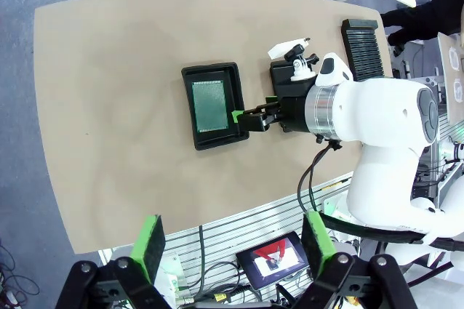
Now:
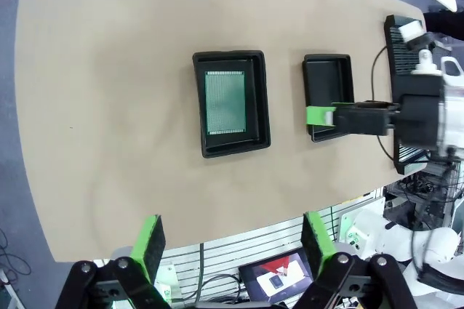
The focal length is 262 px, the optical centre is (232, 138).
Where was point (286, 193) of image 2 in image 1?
[268, 178]
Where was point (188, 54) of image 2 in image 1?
[177, 69]
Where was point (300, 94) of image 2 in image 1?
[270, 95]
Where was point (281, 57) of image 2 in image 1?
[252, 65]
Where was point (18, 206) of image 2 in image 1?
[23, 226]
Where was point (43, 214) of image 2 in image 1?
[64, 211]
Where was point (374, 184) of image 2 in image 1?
[347, 167]
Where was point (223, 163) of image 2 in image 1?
[212, 155]
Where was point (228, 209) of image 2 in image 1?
[220, 194]
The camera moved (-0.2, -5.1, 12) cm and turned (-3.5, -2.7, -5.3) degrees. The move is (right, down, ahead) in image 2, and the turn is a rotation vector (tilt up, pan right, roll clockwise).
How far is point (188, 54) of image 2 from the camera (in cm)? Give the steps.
In image 1: (177, 69)
Lens distortion: small
Corrected for the turn = (177, 69) rotated by (3.5, 2.7, 5.3) degrees = (196, 48)
Shift in x = 196 - 188 = 8 px, too small to triangulate
Depth by eye ≈ 46.3 cm
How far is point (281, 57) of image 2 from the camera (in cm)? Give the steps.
In image 1: (252, 65)
Lens distortion: small
Corrected for the turn = (252, 65) rotated by (3.5, 2.7, 5.3) degrees = (273, 50)
Shift in x = 273 - 281 = -8 px, too small to triangulate
Depth by eye ≈ 52.9 cm
